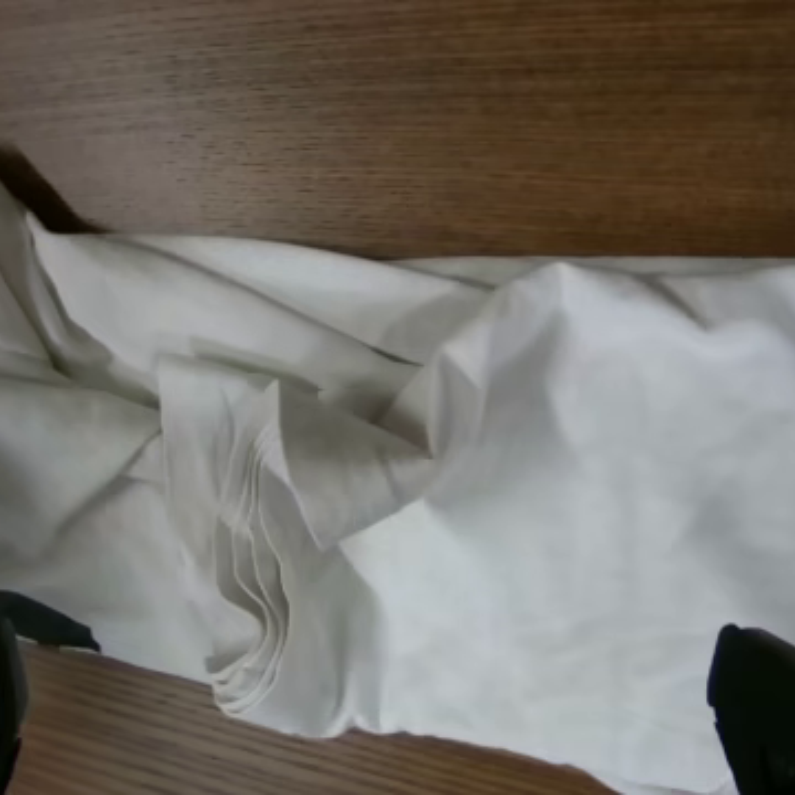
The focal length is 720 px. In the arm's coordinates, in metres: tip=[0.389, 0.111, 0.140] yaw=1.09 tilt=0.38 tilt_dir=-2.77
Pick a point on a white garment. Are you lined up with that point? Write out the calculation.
White garment: at (528, 464)
Going straight down, the gripper lands at: (507, 441)
Offset right in the image ≈ 0.006 m
Offset up in the image ≈ -0.007 m
Image right, in the arm's axes = (cos(yaw), sin(yaw)) = (cos(1.09), sin(1.09)) = (0.462, 0.887)
Image up, in the arm's axes = (-sin(yaw), cos(yaw)) = (-0.887, 0.462)
Move = offset right × image right + offset up × image up = 0.006 × (0.462, 0.887) + (-0.007) × (-0.887, 0.462) = (0.009, 0.002) m
New position = tip + move = (0.389, 0.111) + (0.009, 0.002) = (0.398, 0.113) m
Length of the move = √(0.009² + 0.002²) = 0.009 m
Lined up (within 0.02 m)? 0.009 < 0.02, so yes
